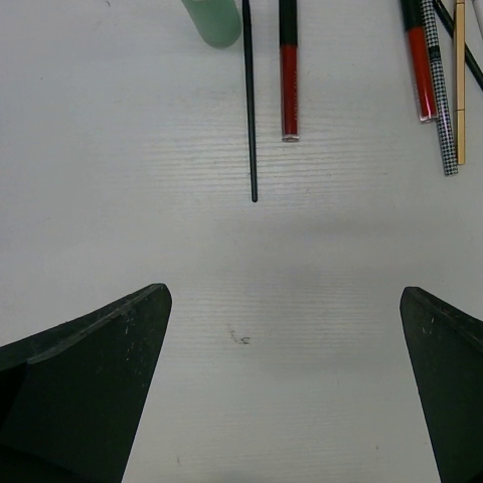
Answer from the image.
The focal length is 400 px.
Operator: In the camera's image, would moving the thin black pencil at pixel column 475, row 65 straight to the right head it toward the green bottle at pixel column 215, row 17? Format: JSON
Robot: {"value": "no"}
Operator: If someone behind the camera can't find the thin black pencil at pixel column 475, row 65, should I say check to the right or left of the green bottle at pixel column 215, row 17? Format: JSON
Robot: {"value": "right"}
